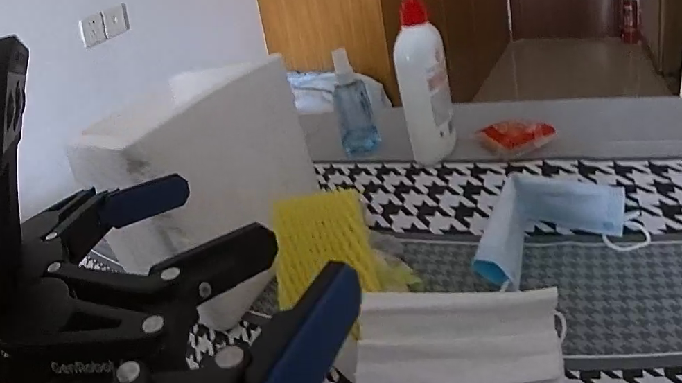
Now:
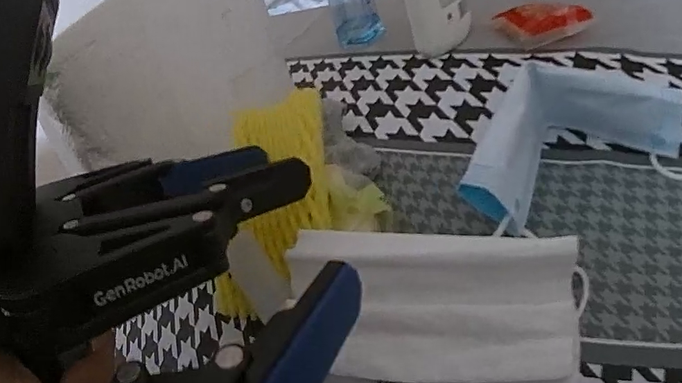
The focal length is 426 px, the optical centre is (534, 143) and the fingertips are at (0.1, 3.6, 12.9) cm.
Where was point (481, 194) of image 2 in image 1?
[490, 266]
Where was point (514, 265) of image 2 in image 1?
[515, 308]
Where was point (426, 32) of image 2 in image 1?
[422, 146]
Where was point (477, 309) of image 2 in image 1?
[490, 338]
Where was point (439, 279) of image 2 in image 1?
[464, 320]
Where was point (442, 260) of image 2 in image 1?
[462, 307]
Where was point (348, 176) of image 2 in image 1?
[387, 258]
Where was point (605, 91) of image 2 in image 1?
[568, 192]
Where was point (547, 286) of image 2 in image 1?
[539, 321]
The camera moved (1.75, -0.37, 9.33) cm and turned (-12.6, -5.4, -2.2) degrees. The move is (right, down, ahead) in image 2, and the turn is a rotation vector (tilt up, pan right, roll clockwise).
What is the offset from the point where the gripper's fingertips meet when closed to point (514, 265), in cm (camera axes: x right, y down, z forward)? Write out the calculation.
Match in image 1: (515, 308)
Lens distortion: too large to triangulate
Depth ~ 15.6 cm
Right of the camera = (x - centre x) * depth / focal length = (514 - 534) * 15.6 / 426 = -0.7 cm
Down from the camera = (y - centre y) * depth / focal length = (265 - 143) * 15.6 / 426 = 4.5 cm
Offset = (right, down, depth) - fingertips = (-0.7, 4.5, 15.6) - (0.1, 3.6, 12.9) = (-0.8, 0.9, 2.7) cm
Would closing now pinch that exact spot? no
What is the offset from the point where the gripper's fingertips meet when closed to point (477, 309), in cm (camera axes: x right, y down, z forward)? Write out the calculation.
Match in image 1: (490, 338)
Lens distortion: too large to triangulate
Depth ~ 15.2 cm
Right of the camera ~ -2.2 cm
Down from the camera ~ 6.3 cm
Offset = (right, down, depth) - fingertips = (-2.2, 6.3, 15.2) - (0.1, 3.6, 12.9) = (-2.3, 2.7, 2.3) cm
Would closing now pinch that exact spot? no
